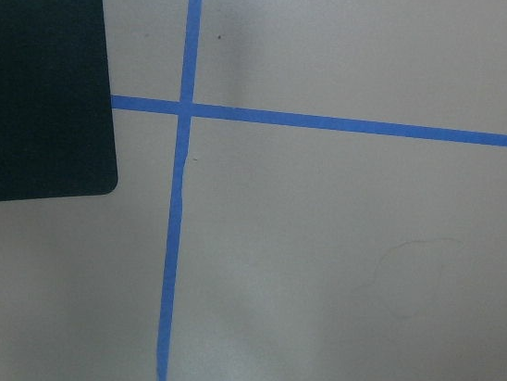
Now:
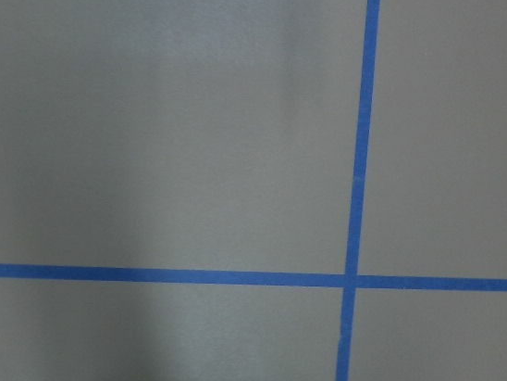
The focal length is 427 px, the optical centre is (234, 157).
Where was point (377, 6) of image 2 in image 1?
out of view
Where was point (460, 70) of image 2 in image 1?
out of view
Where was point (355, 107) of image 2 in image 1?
out of view
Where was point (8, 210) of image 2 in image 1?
[371, 74]
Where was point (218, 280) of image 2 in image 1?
out of view
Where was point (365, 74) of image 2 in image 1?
out of view
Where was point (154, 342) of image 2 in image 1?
[474, 196]
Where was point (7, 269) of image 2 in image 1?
[366, 126]
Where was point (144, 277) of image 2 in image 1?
[472, 140]
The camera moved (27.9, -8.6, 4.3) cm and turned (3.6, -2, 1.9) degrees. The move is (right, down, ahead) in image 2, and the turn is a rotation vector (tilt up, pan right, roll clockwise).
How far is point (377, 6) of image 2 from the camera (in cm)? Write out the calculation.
In image 1: out of view, so can't triangulate
Estimated depth ≈ 31.9 cm
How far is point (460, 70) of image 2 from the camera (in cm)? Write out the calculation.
In image 1: out of view, so can't triangulate
Estimated depth ≈ 32.7 cm
